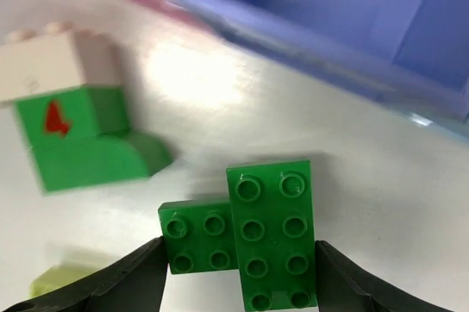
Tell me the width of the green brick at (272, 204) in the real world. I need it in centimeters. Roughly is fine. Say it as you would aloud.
three centimetres
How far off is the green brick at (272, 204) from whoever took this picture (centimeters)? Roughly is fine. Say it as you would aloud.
thirteen centimetres
